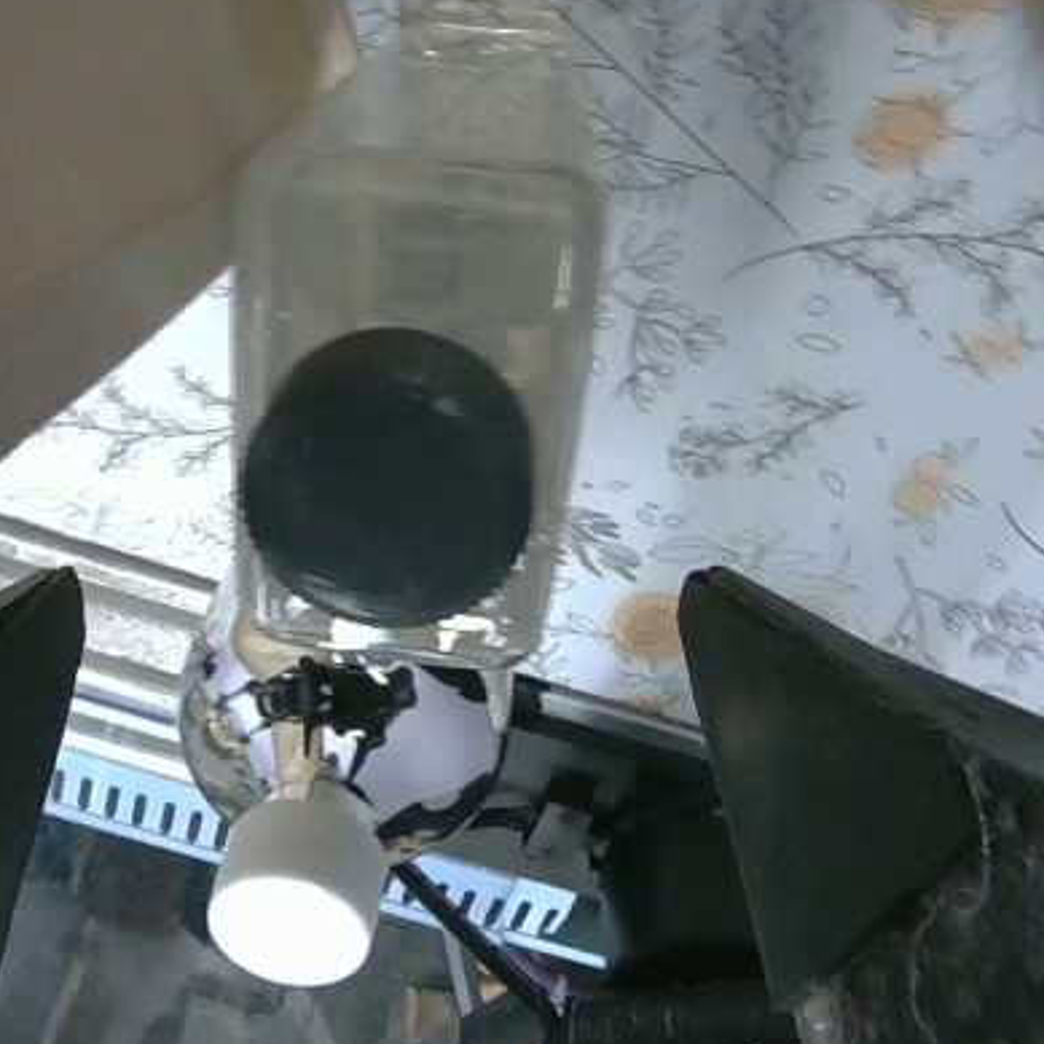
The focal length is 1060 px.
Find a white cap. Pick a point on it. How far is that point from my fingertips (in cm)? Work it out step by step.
Where the fingertips would meet: pixel (383, 581), depth: about 14.9 cm
White cap: pixel (304, 873), depth: about 17.8 cm
Forward = object depth - fingertip depth = 17.8 - 14.9 = 2.9 cm
Right of the fingertips: about -1.4 cm
Down from the fingertips: about 5.4 cm
Distance = sqrt(forward^2 + right^2 + down^2) = sqrt(2.9^2 + (-1.4)^2 + 5.4^2) = 6.3 cm
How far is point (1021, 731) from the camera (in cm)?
8.6
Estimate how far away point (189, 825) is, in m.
0.411
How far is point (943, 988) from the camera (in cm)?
7.9
